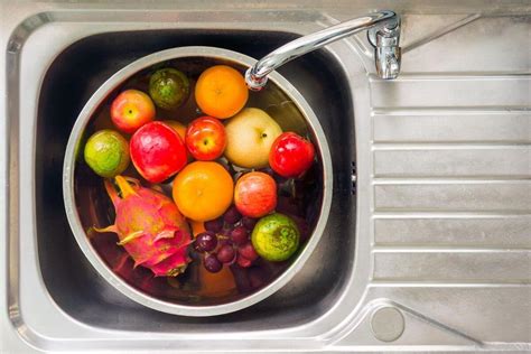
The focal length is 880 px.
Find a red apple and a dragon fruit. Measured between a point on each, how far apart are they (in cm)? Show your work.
Red apple: at (157, 151), depth ≈ 109.1 cm
Dragon fruit: at (149, 227), depth ≈ 110.5 cm
Gap across the image ≈ 9.6 cm
Depth gap = 110.5 − 109.1 = 1.4 cm
Distance = √(gap across the image² + depth gap²) = √(9.6² + 1.4²) = 9.7 cm
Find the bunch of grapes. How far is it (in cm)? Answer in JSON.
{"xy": [226, 241], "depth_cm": 114.8}
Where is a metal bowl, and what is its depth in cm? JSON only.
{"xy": [101, 213], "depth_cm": 116.0}
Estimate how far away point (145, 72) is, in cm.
112.3
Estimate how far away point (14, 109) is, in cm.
110.2
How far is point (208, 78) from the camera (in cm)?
111.8
